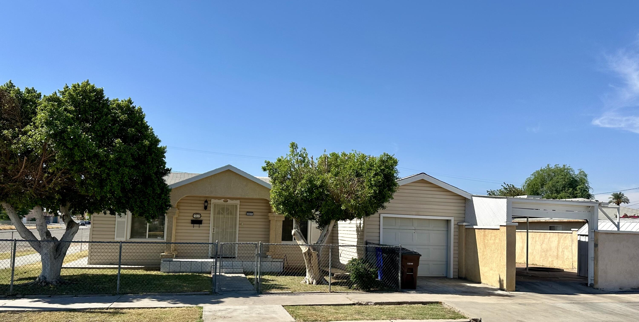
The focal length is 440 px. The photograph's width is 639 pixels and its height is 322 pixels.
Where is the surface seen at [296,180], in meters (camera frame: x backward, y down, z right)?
(-12.88, 0.57, -0.66)

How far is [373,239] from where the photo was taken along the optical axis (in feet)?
50.3

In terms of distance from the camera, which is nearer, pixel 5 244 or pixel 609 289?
pixel 609 289

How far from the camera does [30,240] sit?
11.1 m

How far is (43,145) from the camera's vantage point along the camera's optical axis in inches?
415

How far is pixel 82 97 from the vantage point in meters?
11.7

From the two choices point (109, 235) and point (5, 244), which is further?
point (5, 244)

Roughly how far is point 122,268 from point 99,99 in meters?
6.71

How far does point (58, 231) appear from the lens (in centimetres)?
4369

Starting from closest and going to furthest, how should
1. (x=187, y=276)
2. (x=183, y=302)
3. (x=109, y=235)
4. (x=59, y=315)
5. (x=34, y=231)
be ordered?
1. (x=59, y=315)
2. (x=183, y=302)
3. (x=187, y=276)
4. (x=109, y=235)
5. (x=34, y=231)

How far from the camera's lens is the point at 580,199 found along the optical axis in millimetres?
16188

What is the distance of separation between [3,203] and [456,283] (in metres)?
13.5

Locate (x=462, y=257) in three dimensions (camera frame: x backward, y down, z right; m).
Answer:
(-15.90, 3.50, 5.17)

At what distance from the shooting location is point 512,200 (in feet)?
46.3

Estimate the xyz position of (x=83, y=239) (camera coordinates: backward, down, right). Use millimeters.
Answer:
(-33781, 6042, -18084)

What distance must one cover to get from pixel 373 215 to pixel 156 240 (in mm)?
8525

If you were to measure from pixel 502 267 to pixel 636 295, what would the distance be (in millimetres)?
4632

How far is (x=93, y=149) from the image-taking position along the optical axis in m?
10.8

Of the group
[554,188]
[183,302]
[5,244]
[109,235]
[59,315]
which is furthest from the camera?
[554,188]

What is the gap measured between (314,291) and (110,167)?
6.21m

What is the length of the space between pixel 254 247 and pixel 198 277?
13.8 ft

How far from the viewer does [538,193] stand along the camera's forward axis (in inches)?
2422
